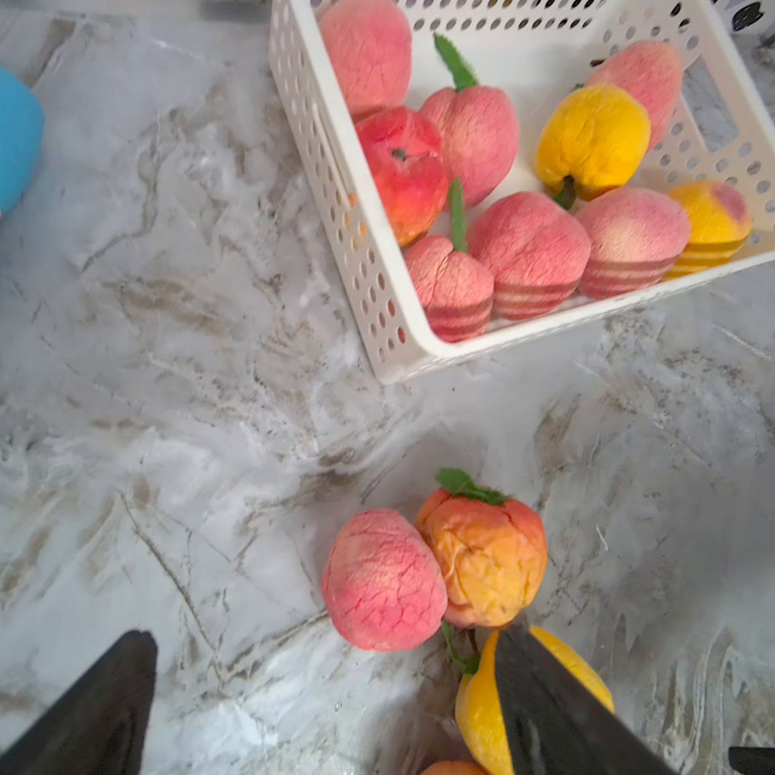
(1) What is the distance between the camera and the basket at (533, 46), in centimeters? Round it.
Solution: around 38 cm
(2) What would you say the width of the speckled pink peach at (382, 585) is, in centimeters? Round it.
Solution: around 6 cm
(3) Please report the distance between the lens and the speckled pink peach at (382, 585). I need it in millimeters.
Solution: around 191 mm
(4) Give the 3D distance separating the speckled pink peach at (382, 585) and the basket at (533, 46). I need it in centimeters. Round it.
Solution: around 44 cm
